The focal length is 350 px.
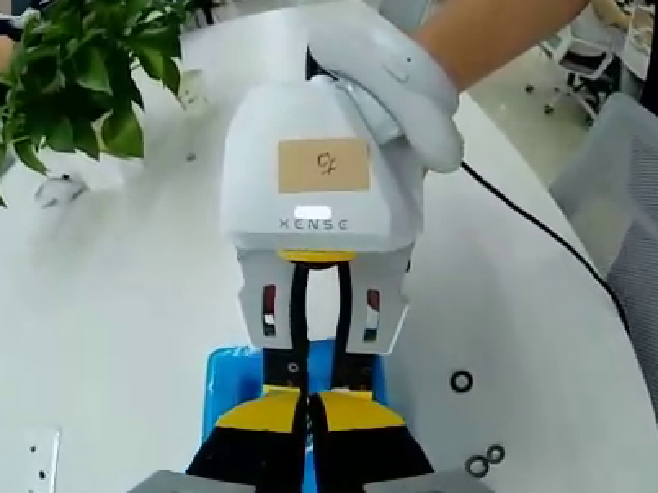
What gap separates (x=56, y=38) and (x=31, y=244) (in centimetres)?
34.0

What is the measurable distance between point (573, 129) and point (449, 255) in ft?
6.62

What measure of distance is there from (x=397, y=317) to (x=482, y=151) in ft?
1.17

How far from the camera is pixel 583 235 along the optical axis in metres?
0.33

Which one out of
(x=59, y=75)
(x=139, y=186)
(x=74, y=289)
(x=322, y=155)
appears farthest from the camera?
(x=139, y=186)

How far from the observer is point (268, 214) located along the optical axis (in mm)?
97

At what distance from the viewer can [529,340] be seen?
258 mm

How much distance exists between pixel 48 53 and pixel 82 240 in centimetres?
27.3

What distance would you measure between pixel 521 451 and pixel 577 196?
29.5 centimetres

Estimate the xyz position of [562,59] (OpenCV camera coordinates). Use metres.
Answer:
(1.358, -1.045, 1.421)

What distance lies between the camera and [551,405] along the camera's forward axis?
0.713 ft

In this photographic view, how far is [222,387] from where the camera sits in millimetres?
228

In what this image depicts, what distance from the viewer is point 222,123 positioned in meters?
0.56

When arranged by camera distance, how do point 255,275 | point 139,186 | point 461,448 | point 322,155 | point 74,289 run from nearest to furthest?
point 322,155 < point 255,275 < point 461,448 < point 74,289 < point 139,186

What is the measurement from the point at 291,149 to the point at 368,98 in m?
0.03

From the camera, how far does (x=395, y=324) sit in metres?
0.17

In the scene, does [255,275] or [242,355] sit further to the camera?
[242,355]

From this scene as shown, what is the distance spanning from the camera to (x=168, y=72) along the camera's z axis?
0.41 m

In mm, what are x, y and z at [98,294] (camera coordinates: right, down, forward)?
(-272, 59, 342)

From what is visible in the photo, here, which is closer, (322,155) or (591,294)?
(322,155)

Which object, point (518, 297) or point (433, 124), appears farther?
point (518, 297)

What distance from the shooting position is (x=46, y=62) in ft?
0.91

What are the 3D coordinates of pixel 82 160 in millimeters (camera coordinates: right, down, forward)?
(-389, -135, 434)
